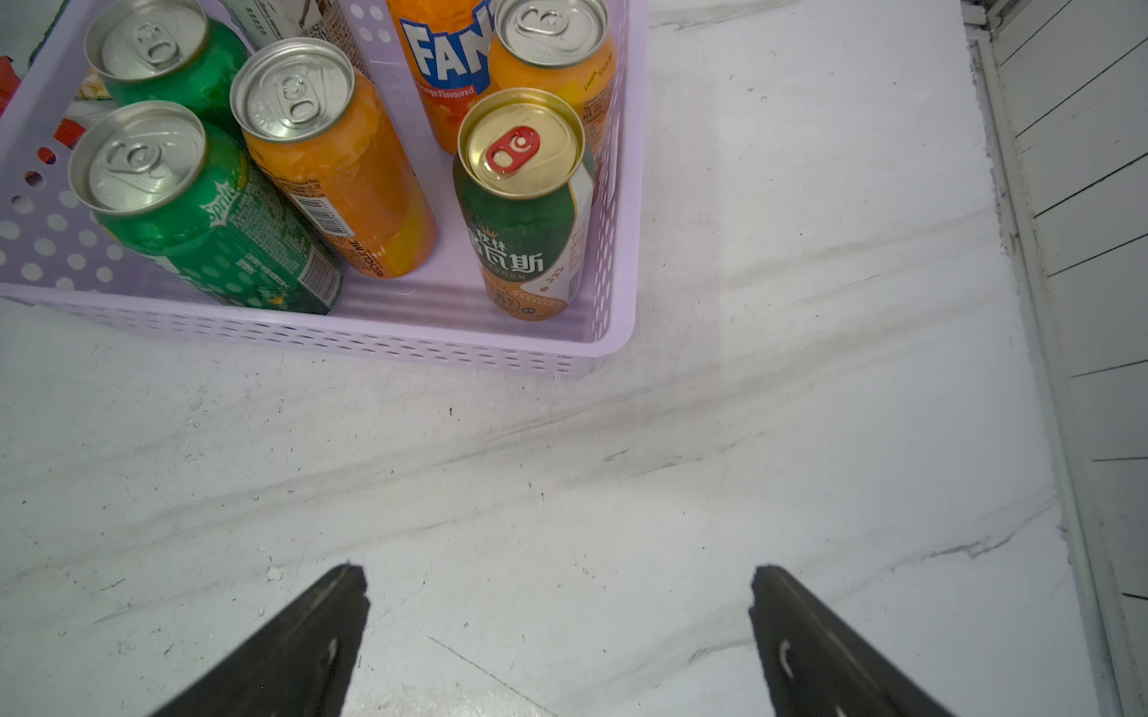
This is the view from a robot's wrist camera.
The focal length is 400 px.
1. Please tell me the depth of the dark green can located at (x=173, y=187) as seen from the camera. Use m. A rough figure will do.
0.16
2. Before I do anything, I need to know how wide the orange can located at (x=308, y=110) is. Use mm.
59
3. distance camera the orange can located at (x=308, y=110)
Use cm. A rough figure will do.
17
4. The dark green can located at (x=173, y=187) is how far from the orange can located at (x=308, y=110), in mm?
61
